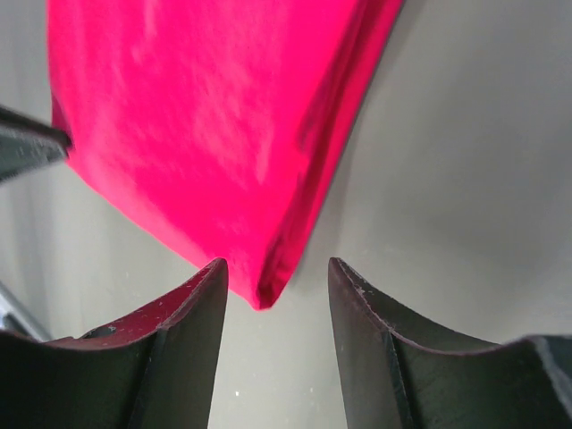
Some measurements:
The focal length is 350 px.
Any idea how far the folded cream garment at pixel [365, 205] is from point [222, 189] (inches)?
This image doesn't seem to have a folded cream garment in it.

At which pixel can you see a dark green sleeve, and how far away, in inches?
I'd need a view that shows the dark green sleeve, and this one doesn't.

Guess how far point [100, 218] is from the lens. Answer in inches.
It's roughly 12.9 inches from the lens.

What is the depth value of the shirt at pixel [206, 116] (inches)?
Approximately 7.2 inches.

